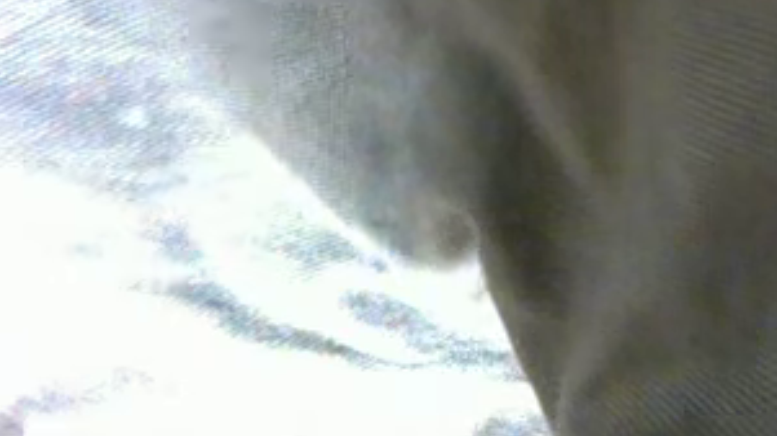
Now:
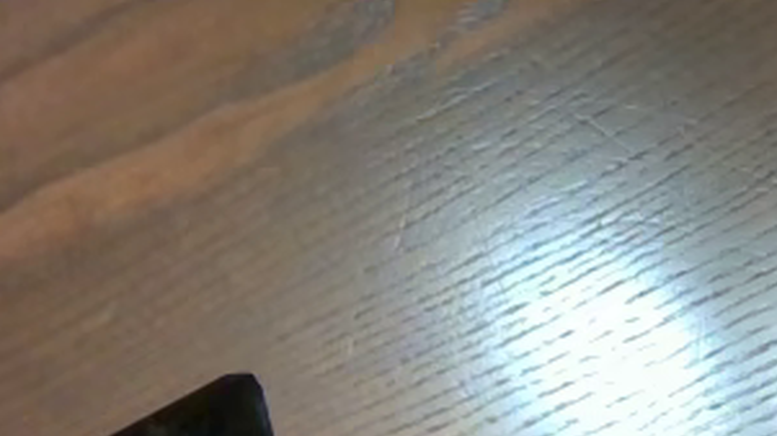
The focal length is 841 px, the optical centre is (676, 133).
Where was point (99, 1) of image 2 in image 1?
out of view
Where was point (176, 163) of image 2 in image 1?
out of view
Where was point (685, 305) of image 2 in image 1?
out of view
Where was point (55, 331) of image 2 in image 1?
out of view
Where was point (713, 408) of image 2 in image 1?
out of view
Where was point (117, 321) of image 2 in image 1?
out of view
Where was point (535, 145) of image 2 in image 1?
out of view
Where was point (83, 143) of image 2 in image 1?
out of view
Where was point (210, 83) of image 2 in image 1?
out of view
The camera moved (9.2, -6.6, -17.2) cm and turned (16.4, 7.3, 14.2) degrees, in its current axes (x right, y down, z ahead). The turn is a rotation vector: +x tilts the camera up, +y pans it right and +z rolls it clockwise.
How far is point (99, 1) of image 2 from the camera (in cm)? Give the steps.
Match in image 1: out of view, so can't triangulate
Depth ≈ 20.4 cm
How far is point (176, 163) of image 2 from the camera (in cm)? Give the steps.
Match in image 1: out of view, so can't triangulate
Depth ≈ 21.7 cm
